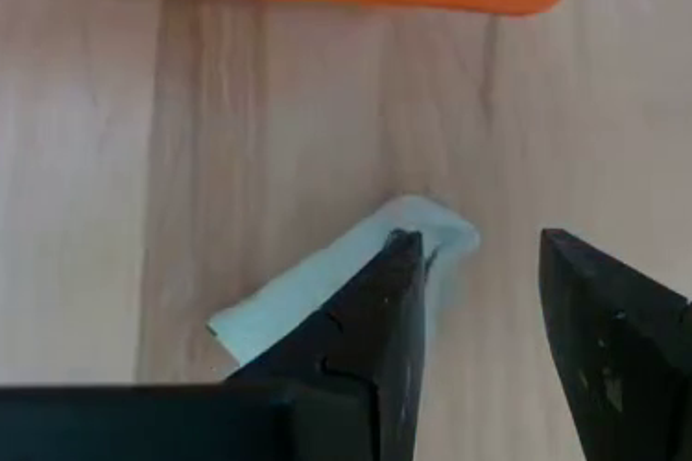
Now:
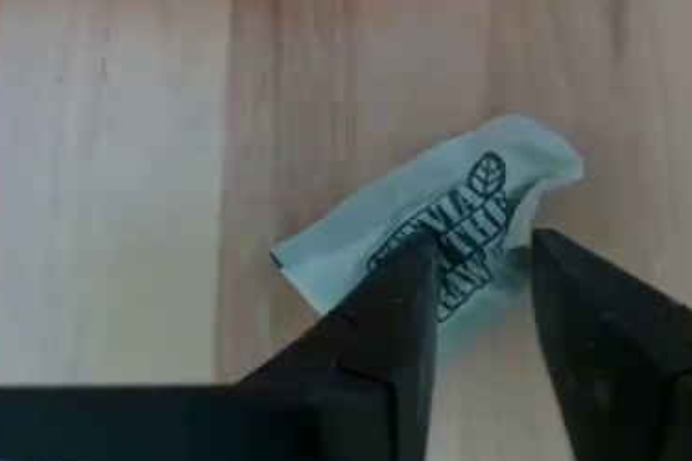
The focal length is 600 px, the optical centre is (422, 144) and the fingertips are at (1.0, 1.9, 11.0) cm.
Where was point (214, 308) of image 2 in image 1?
[135, 356]
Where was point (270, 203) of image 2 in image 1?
[189, 259]
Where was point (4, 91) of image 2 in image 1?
out of view
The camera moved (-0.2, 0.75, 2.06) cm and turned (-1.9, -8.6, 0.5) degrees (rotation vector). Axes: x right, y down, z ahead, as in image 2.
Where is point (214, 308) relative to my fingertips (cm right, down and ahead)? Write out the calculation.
Same point in image 1: (135, 356)
Lens distortion: small, but there's too little parallax to triangulate reliably
Depth ≈ 10.7 cm
Right of the camera = (x - centre x) · depth / focal length = (214 - 422) · 10.7 / 600 = -3.7 cm
Down from the camera = (y - centre y) · depth / focal length = (308 - 144) · 10.7 / 600 = 2.9 cm
From the fingertips = (right, down, depth) - fingertips = (-3.7, 2.9, 10.7) - (1.0, 1.9, 11.0) = (-4.7, 1.0, -0.3) cm
Would closing now pinch that exact spot? maybe
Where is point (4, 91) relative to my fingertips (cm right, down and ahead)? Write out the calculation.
Same point in image 1: out of view, so can't triangulate
Depth ≈ 10.2 cm
Right of the camera = (x - centre x) · depth / focal length = (4 - 422) · 10.2 / 600 = -7.1 cm
Down from the camera = (y - centre y) · depth / focal length = (91 - 144) · 10.2 / 600 = -0.9 cm
From the fingertips = (right, down, depth) - fingertips = (-7.1, -0.9, 10.2) - (1.0, 1.9, 11.0) = (-8.1, -2.8, -0.8) cm
Would closing now pinch that exact spot? no
